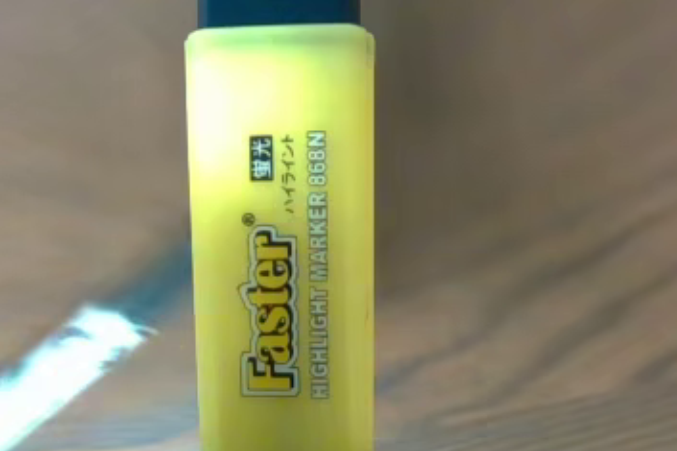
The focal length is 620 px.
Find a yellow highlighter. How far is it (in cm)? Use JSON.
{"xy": [279, 45], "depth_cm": 7.6}
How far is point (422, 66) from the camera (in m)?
0.227
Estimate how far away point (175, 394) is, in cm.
22.1
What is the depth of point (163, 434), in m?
0.220
